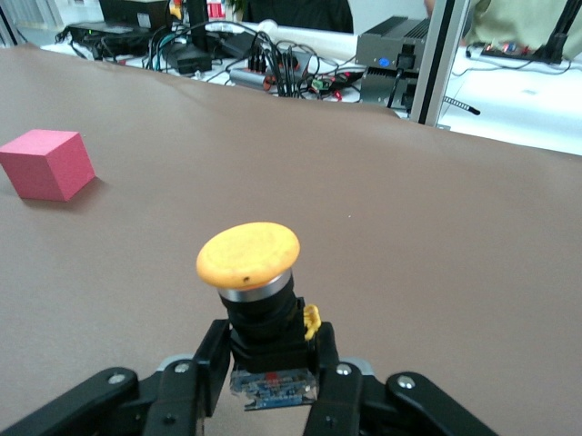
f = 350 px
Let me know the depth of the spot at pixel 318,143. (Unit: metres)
That's 0.516 m.
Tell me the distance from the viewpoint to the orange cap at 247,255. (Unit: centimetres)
It's roughly 12.6 cm from the lens.
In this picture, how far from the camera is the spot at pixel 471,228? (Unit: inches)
It's roughly 14.4 in from the lens.
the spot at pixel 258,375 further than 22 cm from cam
nope
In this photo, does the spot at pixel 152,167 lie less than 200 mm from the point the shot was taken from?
nope
